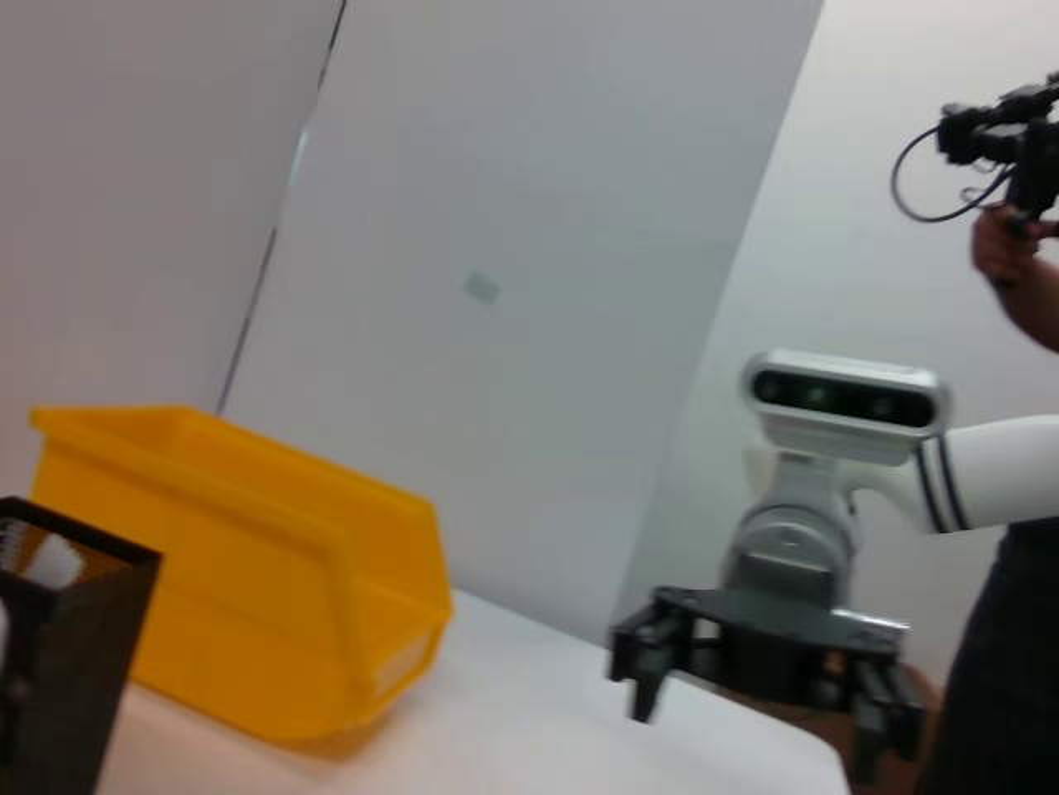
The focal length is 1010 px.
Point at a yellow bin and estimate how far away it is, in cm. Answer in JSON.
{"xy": [303, 603], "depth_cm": 49.5}
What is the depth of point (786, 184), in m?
2.531
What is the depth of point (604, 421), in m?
0.889
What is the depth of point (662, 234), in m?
0.871
